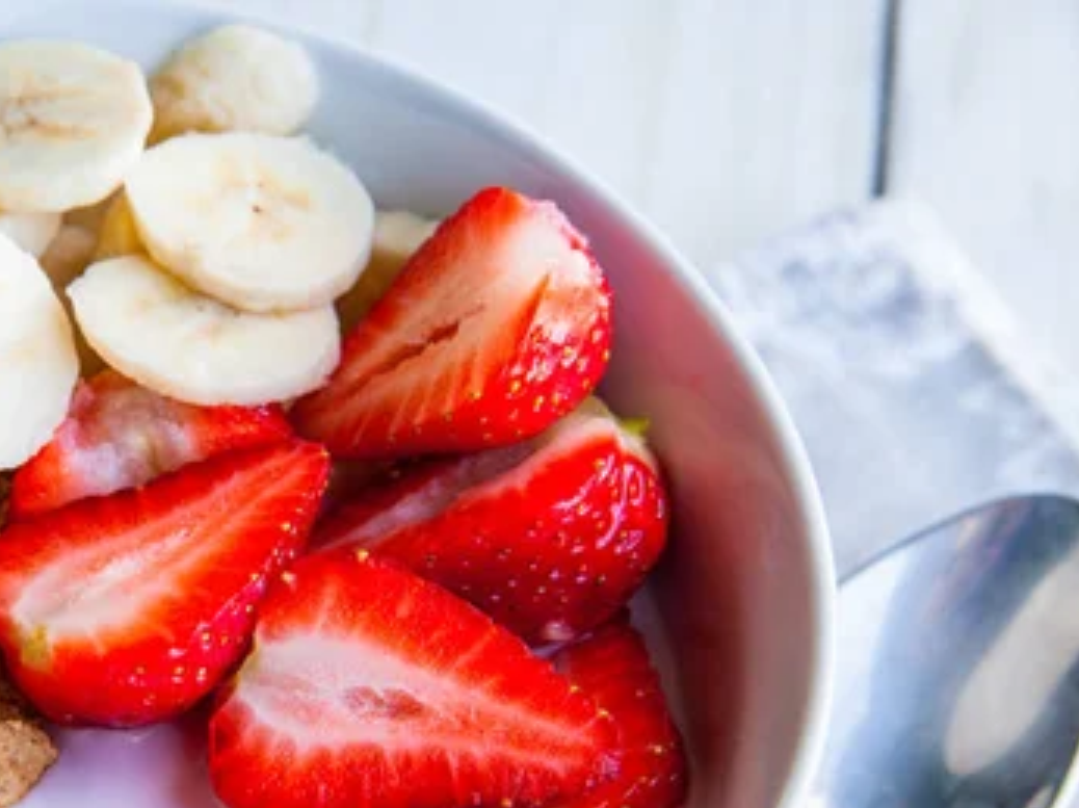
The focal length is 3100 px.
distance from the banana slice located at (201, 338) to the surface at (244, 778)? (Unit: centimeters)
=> 4.7 centimeters
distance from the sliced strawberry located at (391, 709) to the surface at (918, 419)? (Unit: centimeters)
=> 10.2 centimeters
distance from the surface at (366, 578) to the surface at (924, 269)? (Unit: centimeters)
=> 11.3 centimeters
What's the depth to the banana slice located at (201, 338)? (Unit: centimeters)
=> 31.7 centimeters
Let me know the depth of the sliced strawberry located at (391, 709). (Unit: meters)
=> 0.301 meters
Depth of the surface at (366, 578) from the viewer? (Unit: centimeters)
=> 30.6 centimeters
